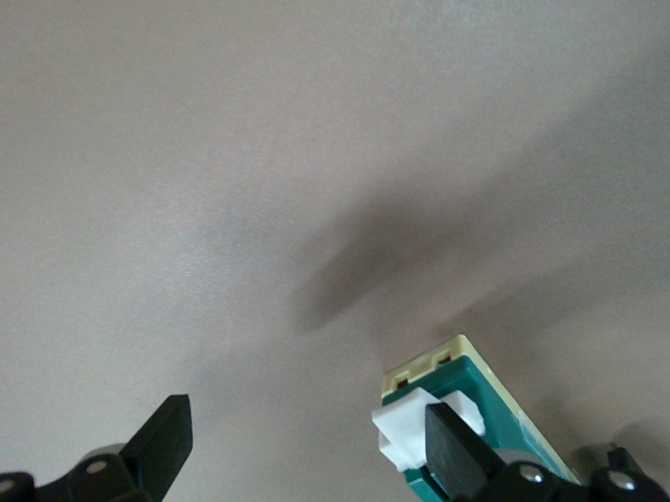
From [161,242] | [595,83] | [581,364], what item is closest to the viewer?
[595,83]

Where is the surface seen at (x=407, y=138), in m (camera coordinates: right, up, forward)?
(0.027, 0.044, 0.156)

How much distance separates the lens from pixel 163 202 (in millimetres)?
186

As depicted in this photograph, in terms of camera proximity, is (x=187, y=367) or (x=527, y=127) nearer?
(x=527, y=127)

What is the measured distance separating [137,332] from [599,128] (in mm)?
228

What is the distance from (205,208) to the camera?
0.599 ft

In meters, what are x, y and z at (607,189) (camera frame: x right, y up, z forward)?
(0.100, 0.023, 0.149)

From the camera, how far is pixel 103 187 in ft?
0.622

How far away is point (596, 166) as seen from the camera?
0.147m

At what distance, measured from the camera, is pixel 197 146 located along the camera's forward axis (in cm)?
17.4

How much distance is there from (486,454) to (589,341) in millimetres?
93

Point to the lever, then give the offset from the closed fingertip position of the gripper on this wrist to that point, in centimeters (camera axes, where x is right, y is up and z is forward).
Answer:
(403, 429), offset (3.5, -0.6, -1.4)

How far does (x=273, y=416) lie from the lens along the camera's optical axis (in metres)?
0.215

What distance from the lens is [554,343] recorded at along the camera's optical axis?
17.2 cm

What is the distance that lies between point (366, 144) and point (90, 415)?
0.229 m

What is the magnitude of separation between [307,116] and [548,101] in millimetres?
89

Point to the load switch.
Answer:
(497,396)

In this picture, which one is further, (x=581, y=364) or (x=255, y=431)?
(x=255, y=431)

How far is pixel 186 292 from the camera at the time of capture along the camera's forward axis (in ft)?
0.654
